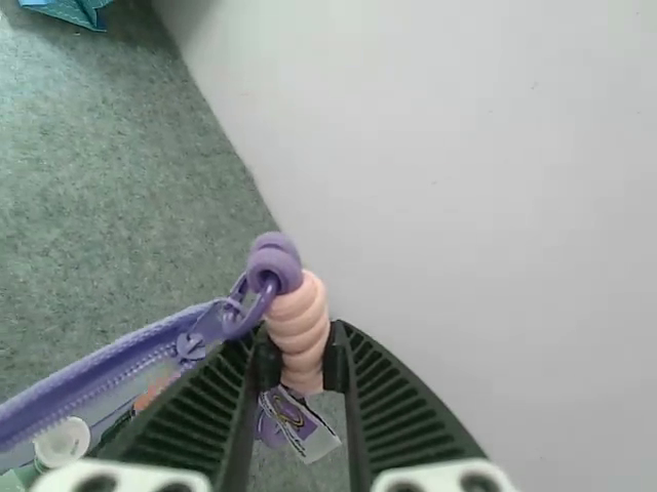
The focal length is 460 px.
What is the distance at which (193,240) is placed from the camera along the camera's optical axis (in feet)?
1.427

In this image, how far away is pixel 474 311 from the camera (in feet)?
1.392

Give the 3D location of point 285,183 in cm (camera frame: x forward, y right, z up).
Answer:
(50.9, -5.9, 6.9)

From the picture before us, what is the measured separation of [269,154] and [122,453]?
1.508ft

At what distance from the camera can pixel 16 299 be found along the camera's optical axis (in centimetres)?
31.3

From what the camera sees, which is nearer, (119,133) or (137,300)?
(137,300)

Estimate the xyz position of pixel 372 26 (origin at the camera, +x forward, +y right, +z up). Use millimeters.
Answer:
(417, 29, 198)

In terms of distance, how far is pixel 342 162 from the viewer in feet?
1.525

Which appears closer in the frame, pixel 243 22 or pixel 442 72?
pixel 442 72

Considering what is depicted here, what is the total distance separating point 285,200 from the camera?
0.514 metres

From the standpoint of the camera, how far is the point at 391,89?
42.0 cm

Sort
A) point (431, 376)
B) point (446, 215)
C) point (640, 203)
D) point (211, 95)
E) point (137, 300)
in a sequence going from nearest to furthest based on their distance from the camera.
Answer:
point (640, 203) < point (137, 300) < point (446, 215) < point (431, 376) < point (211, 95)

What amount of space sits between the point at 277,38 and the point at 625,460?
49.8 cm

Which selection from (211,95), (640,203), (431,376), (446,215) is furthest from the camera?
(211,95)

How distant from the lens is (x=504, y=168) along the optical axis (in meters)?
0.382

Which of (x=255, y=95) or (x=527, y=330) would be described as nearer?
(x=527, y=330)

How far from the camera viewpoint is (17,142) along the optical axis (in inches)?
14.34

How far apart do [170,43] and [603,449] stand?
60.7 centimetres

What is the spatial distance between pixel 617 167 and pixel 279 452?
0.347 m

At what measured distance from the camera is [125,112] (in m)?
0.453

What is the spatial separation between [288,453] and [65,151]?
318 millimetres

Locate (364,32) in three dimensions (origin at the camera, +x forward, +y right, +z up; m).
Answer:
(0.422, 0.023, 0.195)

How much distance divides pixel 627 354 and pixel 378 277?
8.74 inches
